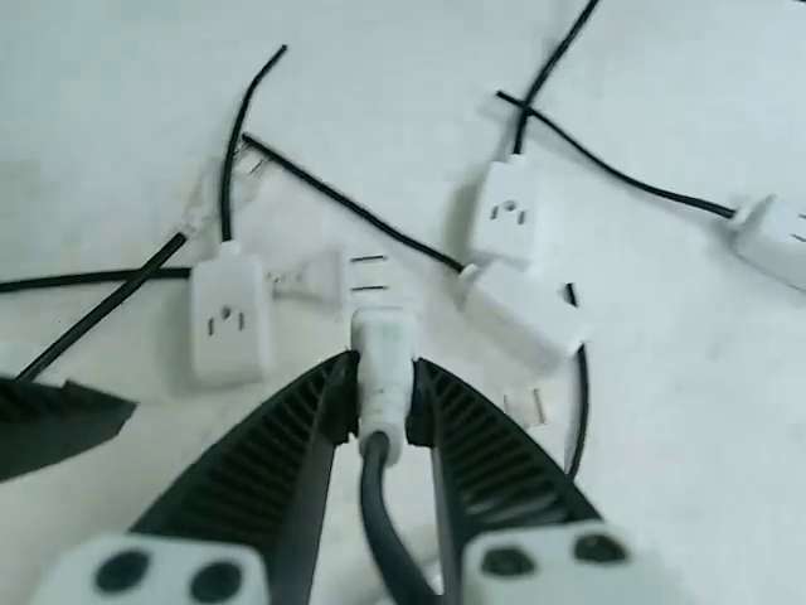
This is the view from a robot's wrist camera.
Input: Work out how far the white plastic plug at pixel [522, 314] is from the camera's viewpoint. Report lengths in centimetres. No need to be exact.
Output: 23 centimetres.
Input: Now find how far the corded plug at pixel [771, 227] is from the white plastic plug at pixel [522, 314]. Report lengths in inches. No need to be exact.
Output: 5 inches.
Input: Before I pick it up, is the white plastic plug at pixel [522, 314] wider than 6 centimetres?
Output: No.
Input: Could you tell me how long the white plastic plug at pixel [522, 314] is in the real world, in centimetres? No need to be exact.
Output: 6 centimetres.
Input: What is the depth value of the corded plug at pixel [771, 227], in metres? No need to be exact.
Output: 0.25 metres.
